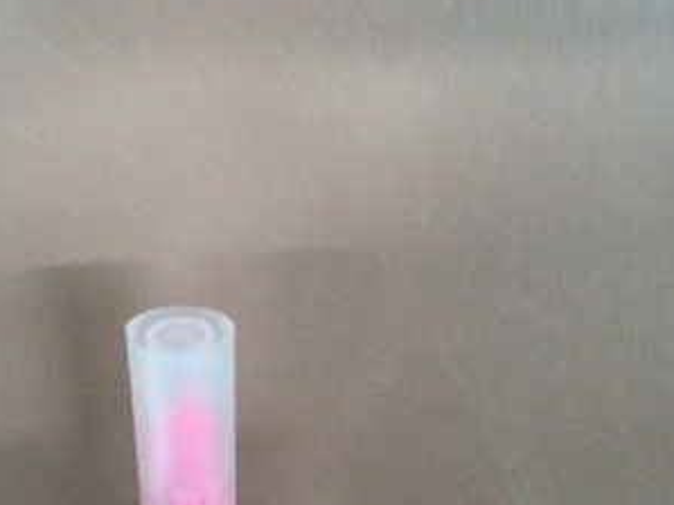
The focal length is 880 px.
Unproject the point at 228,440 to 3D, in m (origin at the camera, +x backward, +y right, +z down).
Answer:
(-0.136, -0.017, 0.030)

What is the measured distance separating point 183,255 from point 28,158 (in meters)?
0.032

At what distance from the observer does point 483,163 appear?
161mm

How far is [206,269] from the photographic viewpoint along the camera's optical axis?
0.525 ft

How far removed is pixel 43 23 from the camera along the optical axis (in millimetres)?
141

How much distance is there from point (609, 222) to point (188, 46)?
0.084 meters

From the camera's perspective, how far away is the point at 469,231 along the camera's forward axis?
16.6 centimetres

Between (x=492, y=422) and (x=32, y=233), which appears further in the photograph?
(x=492, y=422)

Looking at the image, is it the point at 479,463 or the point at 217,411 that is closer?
the point at 217,411

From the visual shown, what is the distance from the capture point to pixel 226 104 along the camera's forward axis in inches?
5.91

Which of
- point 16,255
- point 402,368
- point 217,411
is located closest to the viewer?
point 217,411

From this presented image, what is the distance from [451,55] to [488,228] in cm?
3.3

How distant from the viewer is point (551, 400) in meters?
0.182

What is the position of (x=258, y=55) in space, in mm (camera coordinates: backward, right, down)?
(-148, -13, -33)

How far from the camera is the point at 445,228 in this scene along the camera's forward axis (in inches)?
6.48

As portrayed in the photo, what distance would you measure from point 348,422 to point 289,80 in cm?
6.9

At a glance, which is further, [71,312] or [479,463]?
[479,463]

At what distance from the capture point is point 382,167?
0.159 m

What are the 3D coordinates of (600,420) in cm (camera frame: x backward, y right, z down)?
(-18.6, 5.5, 3.5)

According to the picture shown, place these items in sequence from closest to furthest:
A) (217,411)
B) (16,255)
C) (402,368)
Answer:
(217,411)
(16,255)
(402,368)

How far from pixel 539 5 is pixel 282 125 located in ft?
0.153

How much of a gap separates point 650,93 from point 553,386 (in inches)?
2.33

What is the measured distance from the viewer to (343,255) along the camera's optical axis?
0.164m
